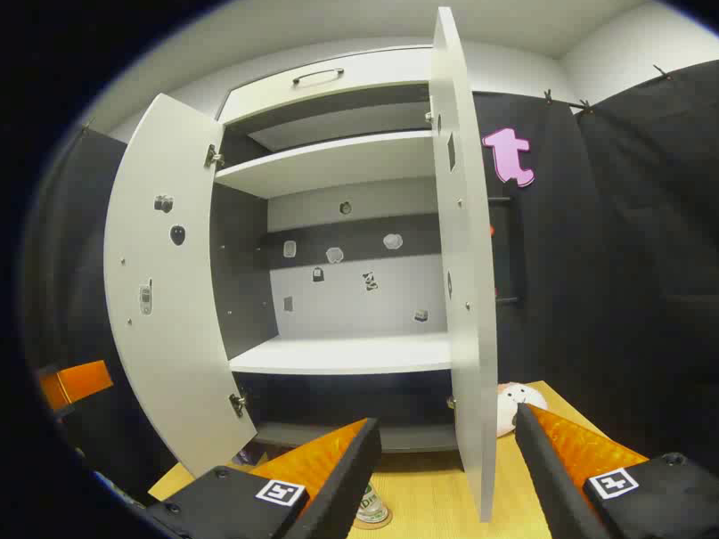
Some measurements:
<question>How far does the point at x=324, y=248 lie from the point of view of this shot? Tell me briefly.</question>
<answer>Close to 82.5 cm.</answer>
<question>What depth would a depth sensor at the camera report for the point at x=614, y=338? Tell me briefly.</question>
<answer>78.0 cm.</answer>
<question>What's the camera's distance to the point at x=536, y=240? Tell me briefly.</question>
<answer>About 90.1 cm.</answer>
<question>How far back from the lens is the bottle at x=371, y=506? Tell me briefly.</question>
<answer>33.8 cm.</answer>
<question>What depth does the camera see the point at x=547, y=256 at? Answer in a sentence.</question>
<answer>That's 89.0 cm.</answer>
